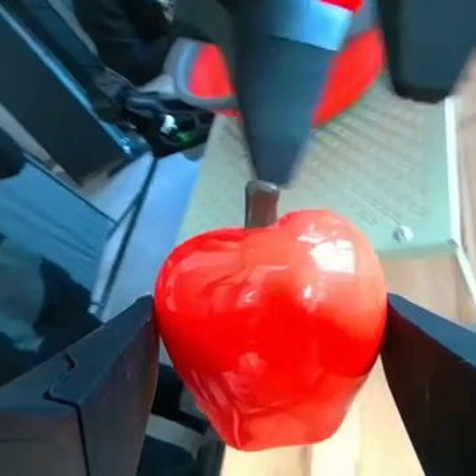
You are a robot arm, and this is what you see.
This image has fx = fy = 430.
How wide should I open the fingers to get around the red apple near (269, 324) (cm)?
4.8
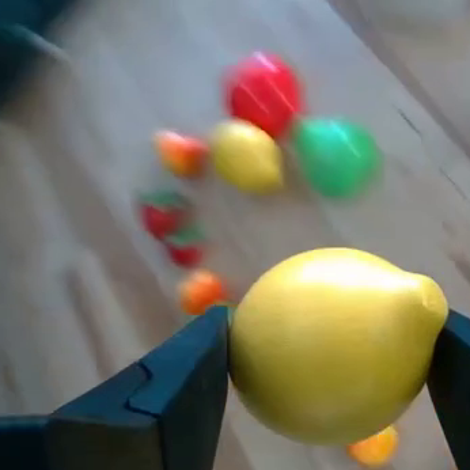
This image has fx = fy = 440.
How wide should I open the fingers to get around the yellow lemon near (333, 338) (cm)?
4.1
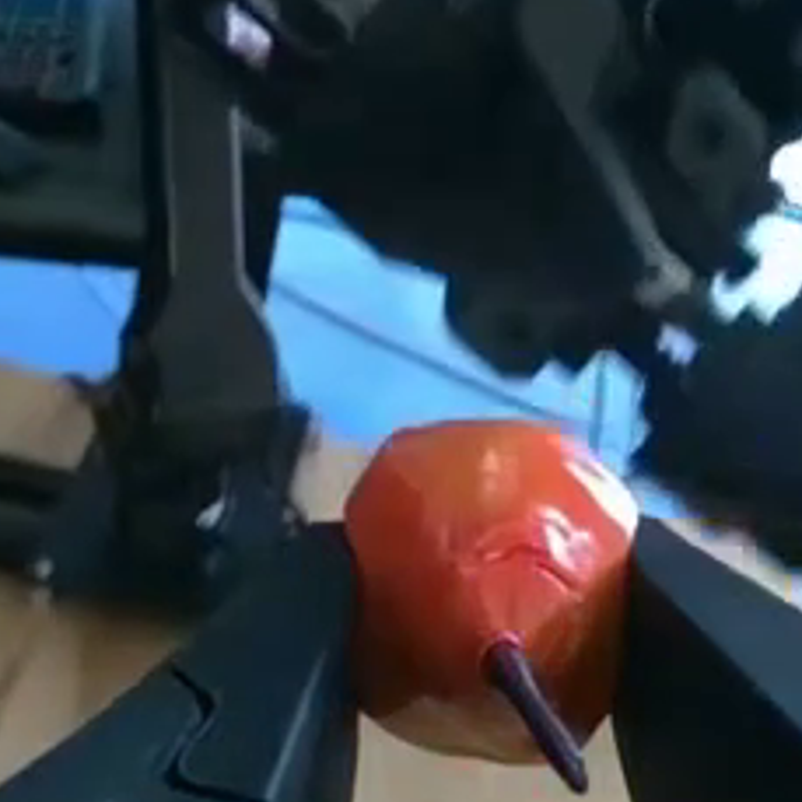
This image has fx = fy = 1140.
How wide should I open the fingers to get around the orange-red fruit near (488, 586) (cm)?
2.2
